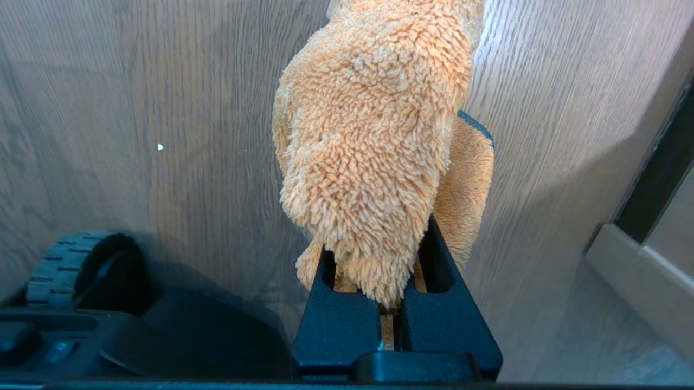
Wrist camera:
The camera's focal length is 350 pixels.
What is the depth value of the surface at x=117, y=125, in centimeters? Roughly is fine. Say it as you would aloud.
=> Forty-two centimetres.
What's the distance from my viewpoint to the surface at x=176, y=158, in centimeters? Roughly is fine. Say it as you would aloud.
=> Forty-four centimetres.
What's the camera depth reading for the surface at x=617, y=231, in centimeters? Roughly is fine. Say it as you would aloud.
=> Forty-five centimetres.
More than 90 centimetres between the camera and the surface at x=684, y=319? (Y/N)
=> N.
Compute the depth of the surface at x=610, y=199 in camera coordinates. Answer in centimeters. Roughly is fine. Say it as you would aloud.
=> Forty-six centimetres.
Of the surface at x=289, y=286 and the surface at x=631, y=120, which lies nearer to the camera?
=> The surface at x=631, y=120.
